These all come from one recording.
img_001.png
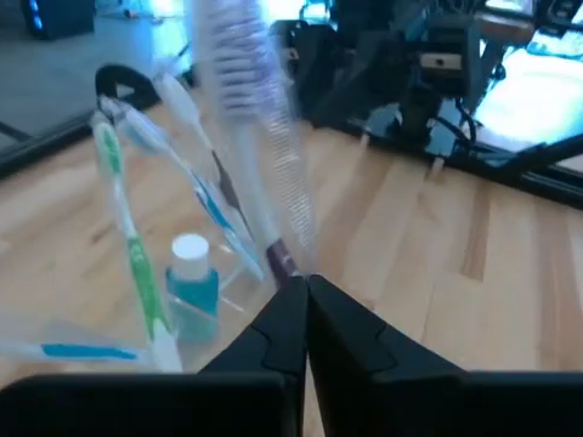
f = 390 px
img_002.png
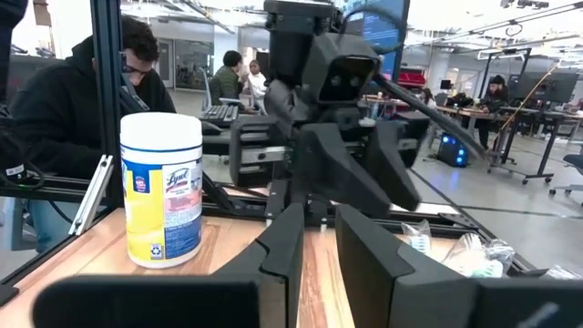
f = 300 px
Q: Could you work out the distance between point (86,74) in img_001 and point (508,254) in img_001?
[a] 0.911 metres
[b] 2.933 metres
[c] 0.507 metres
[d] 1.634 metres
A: b
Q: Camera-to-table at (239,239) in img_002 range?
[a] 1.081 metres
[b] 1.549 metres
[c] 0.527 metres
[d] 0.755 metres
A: c
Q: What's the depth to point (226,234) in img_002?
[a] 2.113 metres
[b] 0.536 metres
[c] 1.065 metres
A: b
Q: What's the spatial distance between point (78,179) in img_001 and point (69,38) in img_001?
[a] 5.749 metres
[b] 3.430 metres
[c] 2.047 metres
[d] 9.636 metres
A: b
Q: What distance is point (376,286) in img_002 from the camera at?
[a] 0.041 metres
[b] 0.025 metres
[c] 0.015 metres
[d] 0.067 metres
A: d
